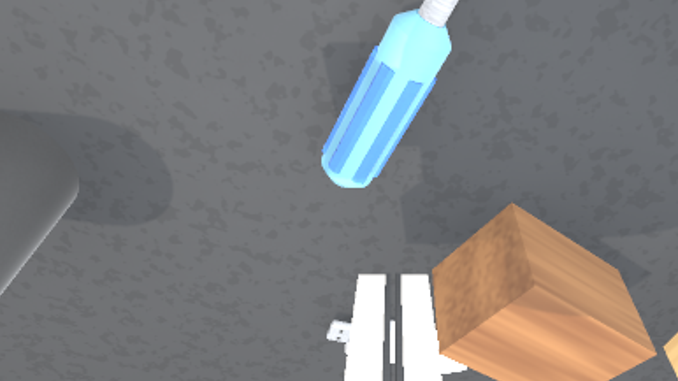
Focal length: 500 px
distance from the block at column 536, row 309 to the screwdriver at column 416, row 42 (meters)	0.064
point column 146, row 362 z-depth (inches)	7.2
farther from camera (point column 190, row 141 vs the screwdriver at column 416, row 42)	point column 190, row 141
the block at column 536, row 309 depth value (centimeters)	10.8
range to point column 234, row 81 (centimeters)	10.9
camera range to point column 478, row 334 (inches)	4.5
